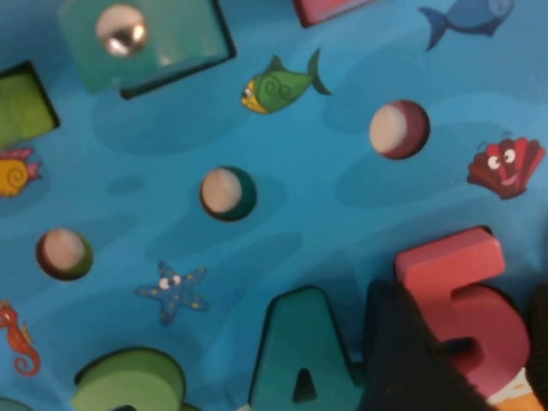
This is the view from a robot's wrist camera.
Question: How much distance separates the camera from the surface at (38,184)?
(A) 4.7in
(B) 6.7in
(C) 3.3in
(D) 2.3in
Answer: A

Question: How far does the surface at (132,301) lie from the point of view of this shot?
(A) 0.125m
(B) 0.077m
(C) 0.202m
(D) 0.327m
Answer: A

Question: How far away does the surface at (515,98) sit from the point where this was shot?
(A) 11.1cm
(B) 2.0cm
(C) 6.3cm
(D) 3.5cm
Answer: A

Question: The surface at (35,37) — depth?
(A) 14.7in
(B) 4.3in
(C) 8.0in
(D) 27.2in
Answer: B

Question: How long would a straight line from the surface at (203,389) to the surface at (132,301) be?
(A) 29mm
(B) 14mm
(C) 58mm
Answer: A

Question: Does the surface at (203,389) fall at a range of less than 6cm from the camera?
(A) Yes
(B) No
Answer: B

